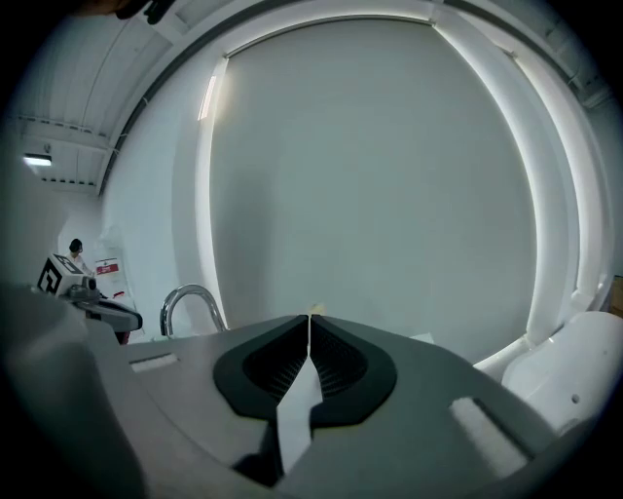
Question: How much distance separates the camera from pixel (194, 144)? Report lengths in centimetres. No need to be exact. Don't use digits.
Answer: Forty-nine centimetres.

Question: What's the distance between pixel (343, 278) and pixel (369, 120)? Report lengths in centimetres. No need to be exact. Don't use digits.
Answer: Fifty-four centimetres.

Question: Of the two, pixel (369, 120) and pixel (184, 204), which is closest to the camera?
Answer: Pixel (369, 120).

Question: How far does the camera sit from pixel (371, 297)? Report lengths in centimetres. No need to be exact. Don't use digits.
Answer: Forty-three centimetres.

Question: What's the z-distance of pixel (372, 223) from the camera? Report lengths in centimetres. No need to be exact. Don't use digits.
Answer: Forty-two centimetres.

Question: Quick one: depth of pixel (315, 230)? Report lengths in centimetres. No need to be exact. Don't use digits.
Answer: Forty-six centimetres.

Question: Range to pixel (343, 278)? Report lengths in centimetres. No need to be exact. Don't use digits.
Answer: Forty-five centimetres.

